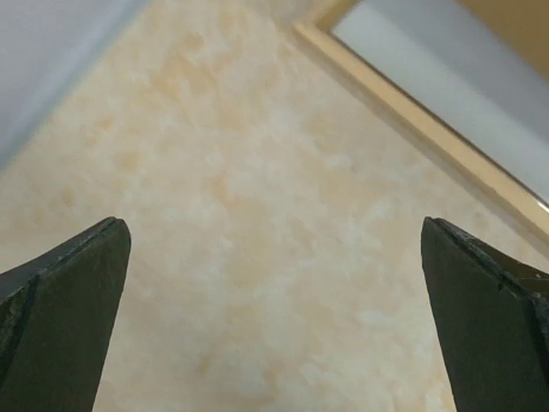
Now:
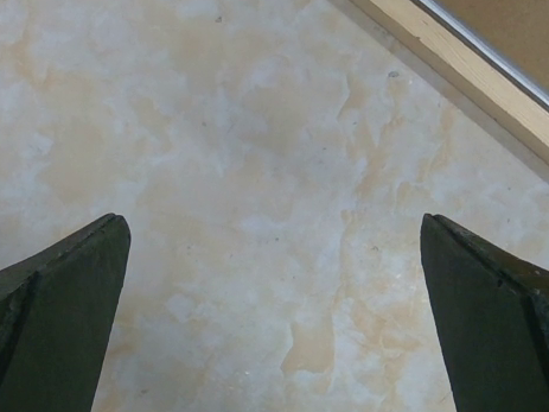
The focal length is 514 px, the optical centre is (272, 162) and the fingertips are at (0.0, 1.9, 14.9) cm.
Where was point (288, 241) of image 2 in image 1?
[394, 332]
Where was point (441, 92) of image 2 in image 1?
[515, 230]
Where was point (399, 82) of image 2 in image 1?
[482, 220]
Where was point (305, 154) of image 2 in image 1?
[409, 268]
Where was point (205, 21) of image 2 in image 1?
[343, 170]
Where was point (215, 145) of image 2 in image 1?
[344, 256]
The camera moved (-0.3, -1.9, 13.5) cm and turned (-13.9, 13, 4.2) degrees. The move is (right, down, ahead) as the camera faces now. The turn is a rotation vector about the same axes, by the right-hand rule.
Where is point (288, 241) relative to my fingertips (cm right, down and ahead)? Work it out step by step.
Match in image 1: (394, 332)
Lens distortion: small
Corrected for the turn = (394, 332) rotated by (13.9, -13, -4.2) degrees = (279, 194)
Shift in y = 194 - 241 = -47 px
Pixels from centre = 194 - 162 = 32 px
Depth = (focal length * move down - pixels from centre * move ahead) / shift = (514 * (-1.9) - 32 * 13.5) / (-47) = (-976.6 - 432) / (-47) = -1408.6 / (-47) = 30.0 cm
Right of the camera = (x - centre x) * depth / focal length = (288 - 272) * 30.0 / 514 = 0.9 cm
Down from the camera = (y - centre y) * depth / focal length = (241 - 162) * 30.0 / 514 = 4.6 cm
From the fingertips = (right, down, depth) - fingertips = (0.9, 4.6, 30.0) - (0.0, 1.9, 14.9) = (0.9, 2.7, 15.1) cm
Would the fingertips close on that exact spot? no
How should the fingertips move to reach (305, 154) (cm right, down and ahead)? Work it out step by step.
Match in image 1: (409, 268)
Lens distortion: small
Corrected for the turn = (409, 268) rotated by (13.9, -13, -4.2) degrees = (290, 134)
Shift in y = 134 - 154 = -20 px
Pixels from centre = 134 - 162 = -28 px
Depth = (focal length * move down - pixels from centre * move ahead) / shift = (514 * (-1.9) - (-28) * 13.5) / (-20) = (-976.6 - (-378)) / (-20) = -598.6 / (-20) = 29.9 cm
Right of the camera = (x - centre x) * depth / focal length = (305 - 272) * 29.9 / 514 = 1.9 cm
Down from the camera = (y - centre y) * depth / focal length = (154 - 162) * 29.9 / 514 = -0.5 cm
From the fingertips = (right, down, depth) - fingertips = (1.9, -0.5, 29.9) - (0.0, 1.9, 14.9) = (1.9, -2.4, 15.0) cm
Would the fingertips close on that exact spot? no
